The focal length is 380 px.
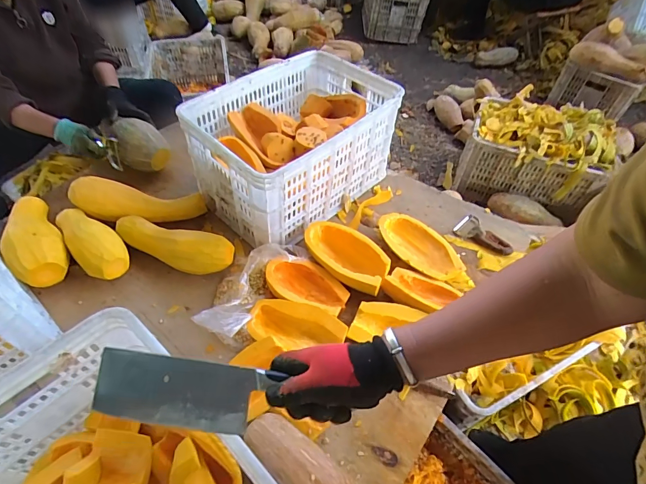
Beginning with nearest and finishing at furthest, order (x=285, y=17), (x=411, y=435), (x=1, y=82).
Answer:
(x=411, y=435)
(x=1, y=82)
(x=285, y=17)

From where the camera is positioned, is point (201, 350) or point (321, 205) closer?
point (201, 350)

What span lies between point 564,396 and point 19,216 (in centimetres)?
162.6

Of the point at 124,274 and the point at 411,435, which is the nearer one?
the point at 411,435

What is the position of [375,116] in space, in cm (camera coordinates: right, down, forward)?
(14.0, -33.6, 103.2)

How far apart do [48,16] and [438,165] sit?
1674 mm

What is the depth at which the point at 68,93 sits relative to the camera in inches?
53.68

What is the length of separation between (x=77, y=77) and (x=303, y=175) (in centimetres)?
98.7

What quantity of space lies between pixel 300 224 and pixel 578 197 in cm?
120.0

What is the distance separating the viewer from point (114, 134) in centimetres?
115.1

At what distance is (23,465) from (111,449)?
7.09 inches

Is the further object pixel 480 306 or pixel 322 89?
pixel 322 89

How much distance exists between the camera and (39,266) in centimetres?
91.6

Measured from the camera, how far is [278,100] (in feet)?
4.20

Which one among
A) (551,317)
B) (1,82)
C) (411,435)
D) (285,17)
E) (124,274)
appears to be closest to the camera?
(551,317)

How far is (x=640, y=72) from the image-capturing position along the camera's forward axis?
6.042 feet

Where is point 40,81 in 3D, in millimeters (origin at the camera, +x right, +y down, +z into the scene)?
(-933, -530, 1267)

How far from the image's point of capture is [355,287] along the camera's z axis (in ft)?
3.22

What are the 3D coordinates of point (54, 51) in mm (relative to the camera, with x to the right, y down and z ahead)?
(-850, -603, 1217)

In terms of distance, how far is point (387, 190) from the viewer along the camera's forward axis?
1.29 meters

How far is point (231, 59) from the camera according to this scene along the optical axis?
2.53 meters

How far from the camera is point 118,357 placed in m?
0.44

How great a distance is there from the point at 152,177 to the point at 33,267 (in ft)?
1.51
